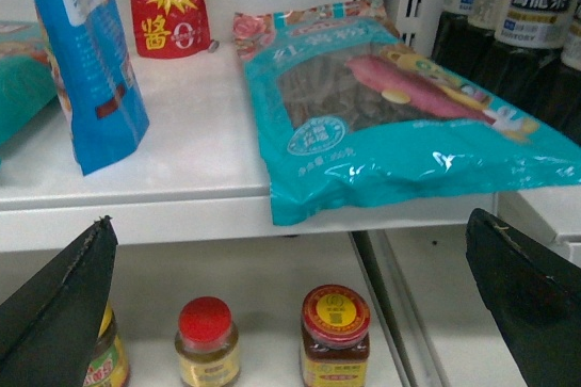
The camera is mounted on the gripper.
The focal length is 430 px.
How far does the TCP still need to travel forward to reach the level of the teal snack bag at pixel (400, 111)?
19.1 centimetres.
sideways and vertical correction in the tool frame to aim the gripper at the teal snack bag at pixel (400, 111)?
9.7 centimetres to the right and 6.3 centimetres down.
